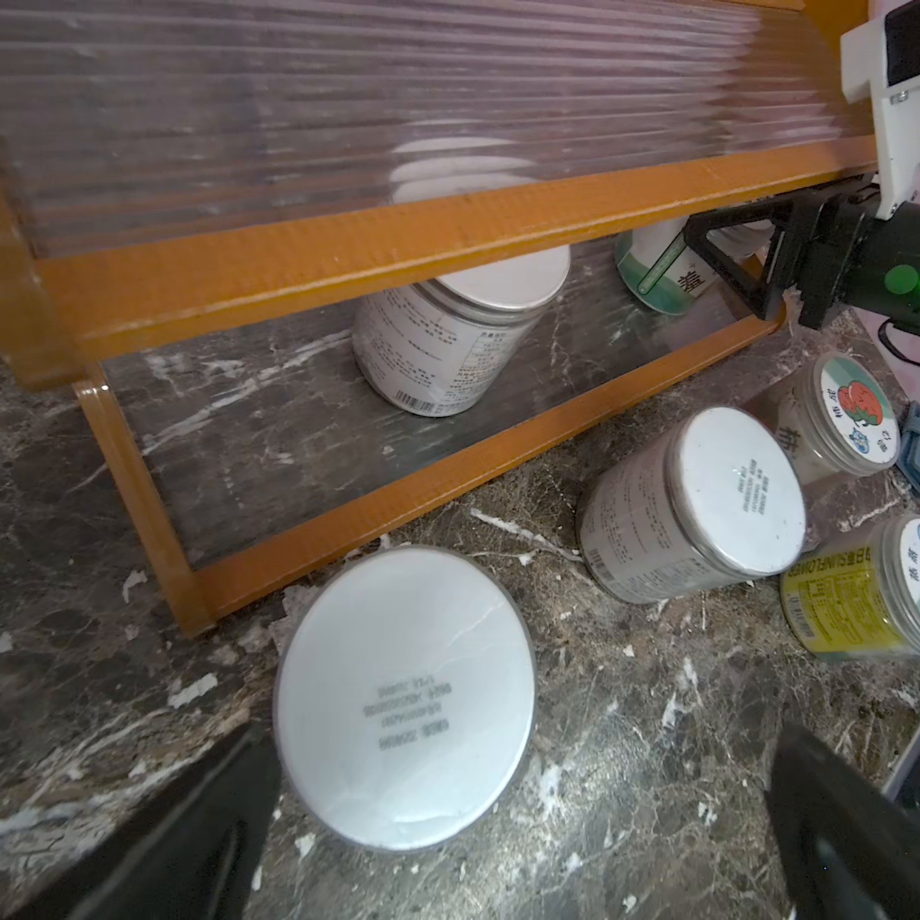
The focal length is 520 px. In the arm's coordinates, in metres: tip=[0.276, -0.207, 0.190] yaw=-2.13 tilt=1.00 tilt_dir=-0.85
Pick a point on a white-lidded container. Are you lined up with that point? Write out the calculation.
White-lidded container: pixel (405, 681)
Where the gripper would land if lowered vertically: (417, 744)
Gap right in the picture ≈ -0.006 m
Gap up in the picture ≈ 0.017 m
Picture right, in the arm's axes = (cos(yaw), sin(yaw)) = (cos(-2.13), sin(-2.13)) = (-0.531, -0.848)
Picture up, in the arm's axes = (-sin(yaw), cos(yaw)) = (0.848, -0.531)
Move = gap right × picture right + gap up × picture up = -0.006 × (-0.531, -0.848) + 0.017 × (0.848, -0.531) = (0.018, -0.004) m
Goal = tip + move = (0.276, -0.207) + (0.018, -0.004) = (0.294, -0.211) m
Distance to move = √(0.018² + (-0.004)²) = 0.018 m
Lined up (within 0.02 m)? 0.018 < 0.02, so yes
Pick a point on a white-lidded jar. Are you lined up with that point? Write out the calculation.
White-lidded jar: pixel (691, 515)
Where the gripper would land if lowered vertically: (417, 744)
Gap right in the picture ≈ 0.124 m
Gap up in the picture ≈ 0.088 m
Picture right, in the arm's axes = (cos(yaw), sin(yaw)) = (cos(-2.13), sin(-2.13)) = (-0.531, -0.848)
Picture up, in the arm's axes = (-sin(yaw), cos(yaw)) = (0.848, -0.531)
Move = gap right × picture right + gap up × picture up = 0.124 × (-0.531, -0.848) + 0.088 × (0.848, -0.531) = (0.009, -0.152) m
Goal = tip + move = (0.276, -0.207) + (0.009, -0.152) = (0.285, -0.359) m
Distance to move = √(0.009² + (-0.152)²) = 0.152 m
Lined up (within 0.02 m)? 0.152 ≥ 0.02, so no
